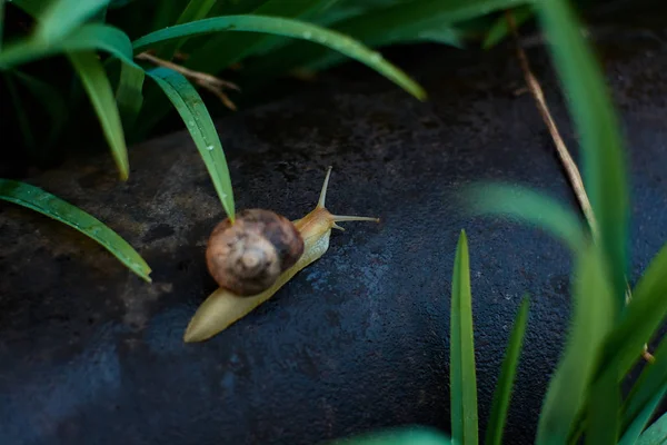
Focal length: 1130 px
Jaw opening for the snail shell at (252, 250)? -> Around 0.019 m.
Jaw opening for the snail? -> Around 0.016 m.
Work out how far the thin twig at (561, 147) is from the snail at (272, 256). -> Around 0.083 m.
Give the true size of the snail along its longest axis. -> Around 0.043 m.
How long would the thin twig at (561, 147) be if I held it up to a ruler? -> Around 0.088 m.
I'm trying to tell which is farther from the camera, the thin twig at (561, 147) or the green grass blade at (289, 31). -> The thin twig.
